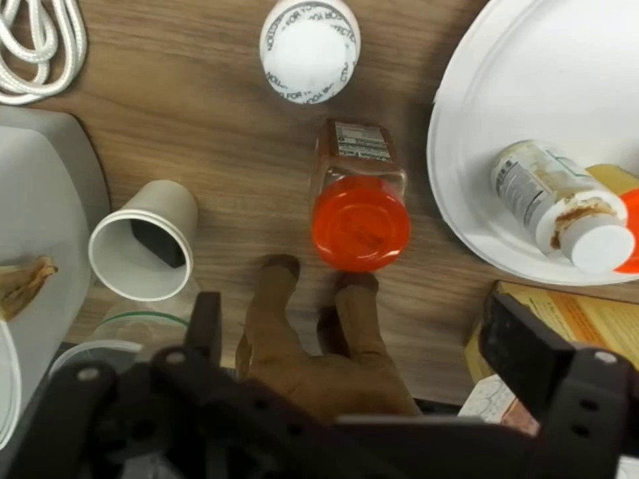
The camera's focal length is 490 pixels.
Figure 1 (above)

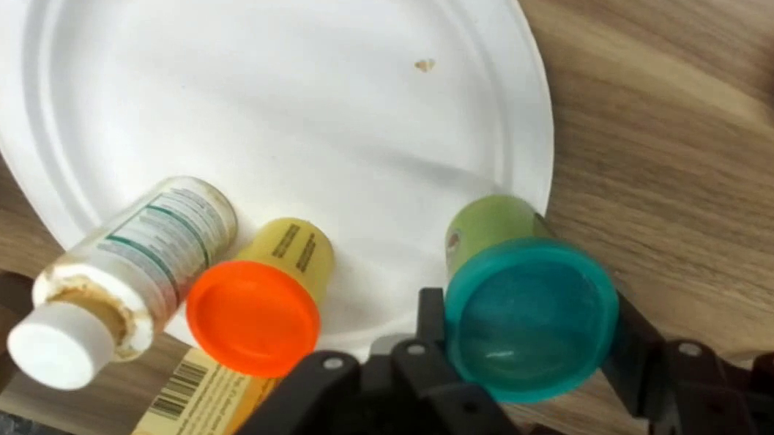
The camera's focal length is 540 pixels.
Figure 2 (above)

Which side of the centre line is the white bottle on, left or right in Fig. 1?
right
